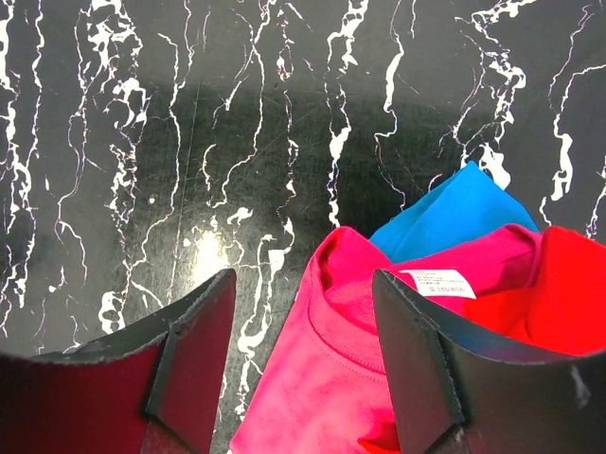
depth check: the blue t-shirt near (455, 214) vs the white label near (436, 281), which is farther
the blue t-shirt
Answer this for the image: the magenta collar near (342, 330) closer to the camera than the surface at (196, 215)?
yes
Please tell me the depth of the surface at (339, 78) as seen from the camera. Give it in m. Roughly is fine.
about 0.31 m
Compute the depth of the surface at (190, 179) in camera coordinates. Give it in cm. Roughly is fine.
about 32 cm
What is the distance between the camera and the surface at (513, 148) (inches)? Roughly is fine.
about 11 in
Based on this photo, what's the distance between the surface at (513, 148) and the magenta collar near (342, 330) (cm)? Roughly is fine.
about 21 cm
